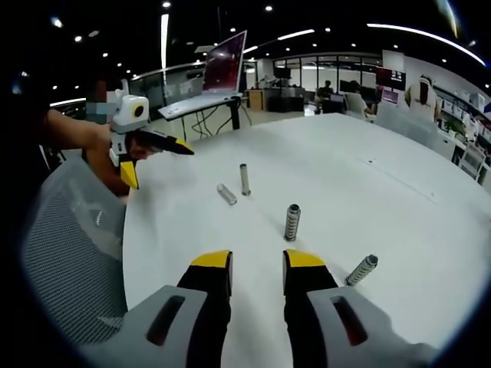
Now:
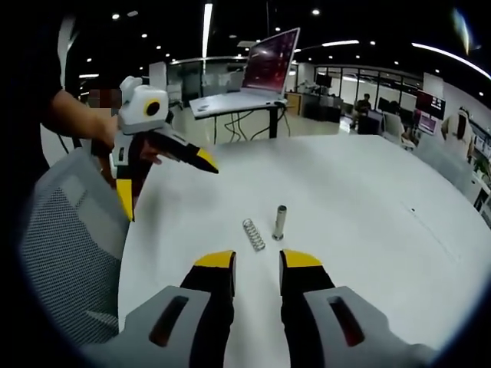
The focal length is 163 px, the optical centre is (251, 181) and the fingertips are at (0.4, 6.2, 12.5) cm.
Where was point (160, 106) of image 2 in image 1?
[144, 108]
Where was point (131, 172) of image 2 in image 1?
[129, 158]
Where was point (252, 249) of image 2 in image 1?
[227, 204]
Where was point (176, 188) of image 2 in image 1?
[160, 178]
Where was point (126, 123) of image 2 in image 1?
[120, 125]
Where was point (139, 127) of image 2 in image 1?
[129, 127]
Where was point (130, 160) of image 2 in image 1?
[127, 150]
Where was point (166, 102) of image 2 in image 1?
[147, 108]
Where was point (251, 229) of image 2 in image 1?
[225, 192]
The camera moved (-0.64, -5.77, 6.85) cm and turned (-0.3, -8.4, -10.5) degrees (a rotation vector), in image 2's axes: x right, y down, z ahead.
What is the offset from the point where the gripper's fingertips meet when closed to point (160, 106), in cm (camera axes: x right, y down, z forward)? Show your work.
In image 1: (144, 108)
Lens distortion: too large to triangulate
Depth ≈ 18.6 cm
Right of the camera ≈ -12.8 cm
Down from the camera ≈ -10.6 cm
From the fingertips = (right, down, depth) − fingertips = (-12.8, -10.6, 18.6) − (0.4, 6.2, 12.5) = (-13.2, -16.8, 6.1) cm
Is that point where the fingertips would close? no
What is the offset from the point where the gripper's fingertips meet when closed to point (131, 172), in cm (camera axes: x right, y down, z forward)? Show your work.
In image 1: (129, 158)
Lens distortion: too large to triangulate
Depth ≈ 15.8 cm
Right of the camera ≈ -14.5 cm
Down from the camera ≈ -1.1 cm
From the fingertips = (right, down, depth) − fingertips = (-14.5, -1.1, 15.8) − (0.4, 6.2, 12.5) = (-14.9, -7.3, 3.3) cm
Is that point where the fingertips would close? no
